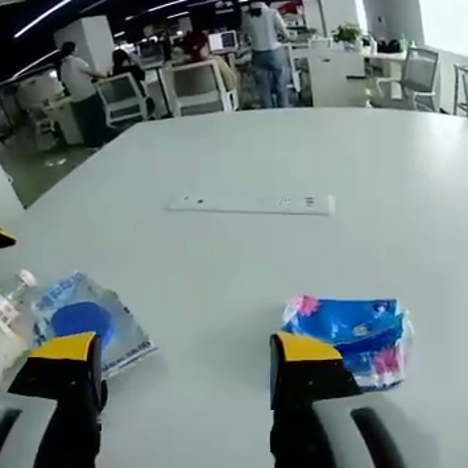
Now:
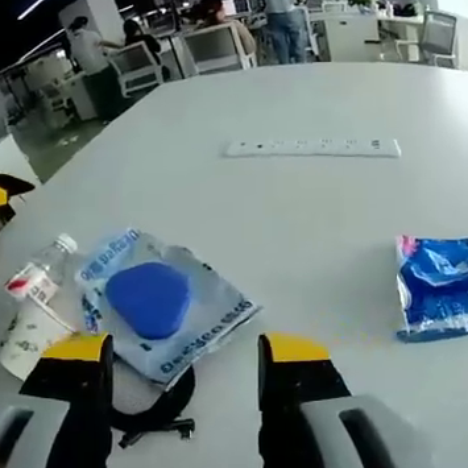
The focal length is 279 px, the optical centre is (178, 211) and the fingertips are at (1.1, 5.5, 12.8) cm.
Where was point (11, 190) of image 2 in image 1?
out of view
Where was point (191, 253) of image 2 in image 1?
[118, 297]
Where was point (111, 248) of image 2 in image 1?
[60, 286]
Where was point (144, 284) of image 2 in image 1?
[80, 318]
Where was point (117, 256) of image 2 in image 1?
[64, 293]
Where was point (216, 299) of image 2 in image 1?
[129, 337]
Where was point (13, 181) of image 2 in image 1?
out of view
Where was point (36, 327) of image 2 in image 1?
out of view
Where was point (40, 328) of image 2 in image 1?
out of view
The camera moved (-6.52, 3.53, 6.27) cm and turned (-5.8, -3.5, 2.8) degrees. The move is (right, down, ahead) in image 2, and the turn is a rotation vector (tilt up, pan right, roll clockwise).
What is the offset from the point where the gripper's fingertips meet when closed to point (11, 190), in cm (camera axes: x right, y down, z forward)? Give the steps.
In image 1: out of view, so can't triangulate
Depth ≈ 24.4 cm
Right of the camera ≈ -16.9 cm
Down from the camera ≈ -2.1 cm
Offset = (right, down, depth) - fingertips = (-16.9, -2.1, 24.4) - (1.1, 5.5, 12.8) = (-18.0, -7.6, 11.6) cm
Is that point where the fingertips would close? no
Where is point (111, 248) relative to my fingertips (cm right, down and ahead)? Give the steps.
In image 1: (60, 286)
Lens distortion: too large to triangulate
Depth ≈ 33.8 cm
Right of the camera ≈ -8.4 cm
Down from the camera ≈ 4.7 cm
Offset = (right, down, depth) - fingertips = (-8.4, 4.7, 33.8) - (1.1, 5.5, 12.8) = (-9.5, -0.8, 21.0) cm
Is that point where the fingertips would close? no
